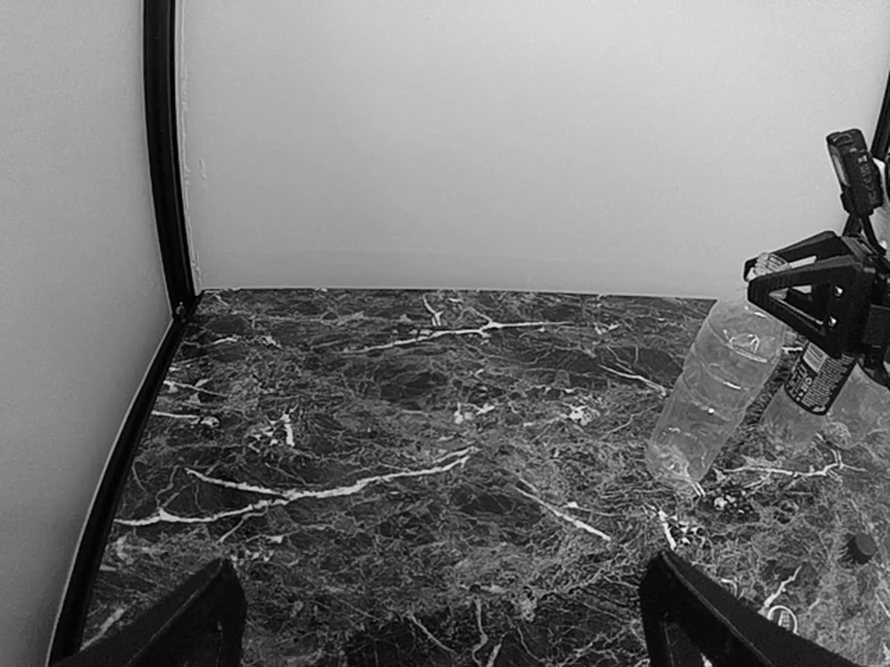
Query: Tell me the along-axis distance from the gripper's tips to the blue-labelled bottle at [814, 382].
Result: roughly 24.2 centimetres
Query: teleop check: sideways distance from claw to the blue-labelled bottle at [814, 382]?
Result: right: 35.8 centimetres
